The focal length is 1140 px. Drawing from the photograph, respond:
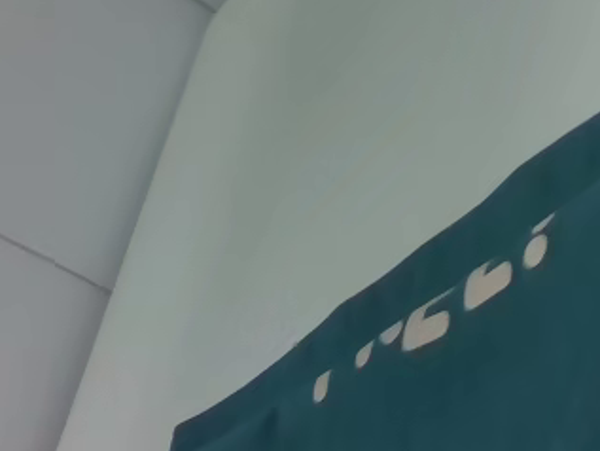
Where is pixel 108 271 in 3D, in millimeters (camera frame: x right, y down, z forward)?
(-190, 46, 1144)

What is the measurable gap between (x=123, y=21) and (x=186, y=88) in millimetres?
99

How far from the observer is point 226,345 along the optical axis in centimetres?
76.2

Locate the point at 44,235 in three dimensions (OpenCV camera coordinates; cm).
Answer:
(-24.9, 1.0, 112.0)

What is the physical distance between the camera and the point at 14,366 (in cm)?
104.8

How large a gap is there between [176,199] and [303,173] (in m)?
0.30

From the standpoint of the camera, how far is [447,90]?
2.132 ft

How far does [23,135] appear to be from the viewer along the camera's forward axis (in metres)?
1.15

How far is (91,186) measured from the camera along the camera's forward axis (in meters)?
1.17

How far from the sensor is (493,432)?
1.454 ft

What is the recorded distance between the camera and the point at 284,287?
2.362 ft

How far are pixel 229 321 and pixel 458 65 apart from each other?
245 mm

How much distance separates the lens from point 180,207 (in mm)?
1044

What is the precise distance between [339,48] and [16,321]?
421 mm

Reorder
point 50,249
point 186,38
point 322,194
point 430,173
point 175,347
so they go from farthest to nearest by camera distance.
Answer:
point 186,38 > point 50,249 > point 175,347 > point 322,194 > point 430,173

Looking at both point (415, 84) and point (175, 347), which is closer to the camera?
point (415, 84)

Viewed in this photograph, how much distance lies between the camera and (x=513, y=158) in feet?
1.79

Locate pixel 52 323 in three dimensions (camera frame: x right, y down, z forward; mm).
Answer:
(-234, 92, 1087)

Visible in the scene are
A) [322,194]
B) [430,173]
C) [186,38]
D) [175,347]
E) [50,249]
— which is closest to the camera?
[430,173]

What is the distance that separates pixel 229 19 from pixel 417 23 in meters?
0.55

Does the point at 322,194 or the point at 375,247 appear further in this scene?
the point at 322,194

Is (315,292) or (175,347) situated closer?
(315,292)

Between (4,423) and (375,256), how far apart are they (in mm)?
521
